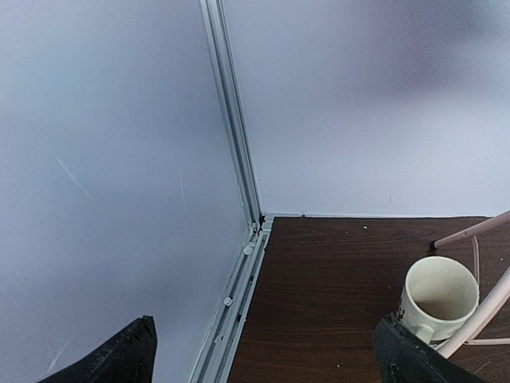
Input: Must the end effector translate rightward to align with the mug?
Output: Yes
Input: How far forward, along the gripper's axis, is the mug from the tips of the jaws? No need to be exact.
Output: 141 mm
